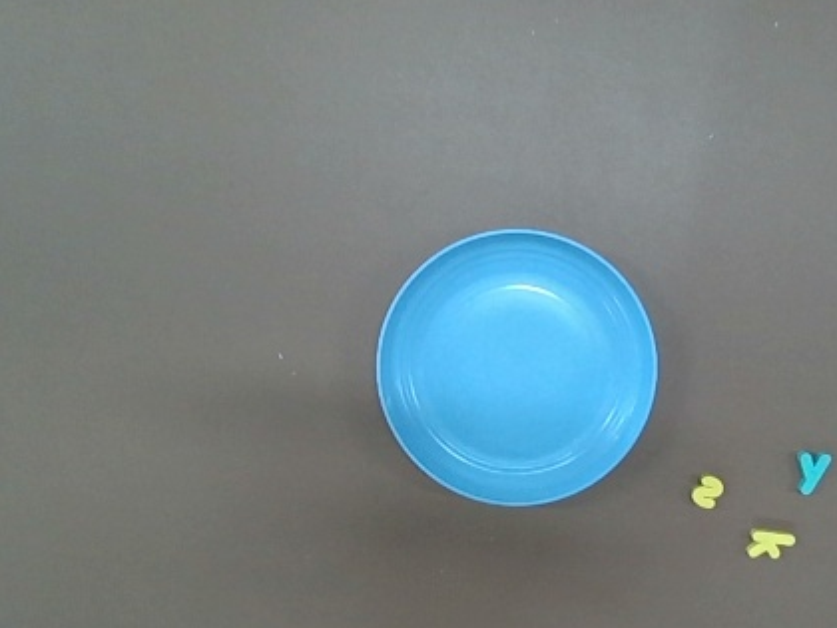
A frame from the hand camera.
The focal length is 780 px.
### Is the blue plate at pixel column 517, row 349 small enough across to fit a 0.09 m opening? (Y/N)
N

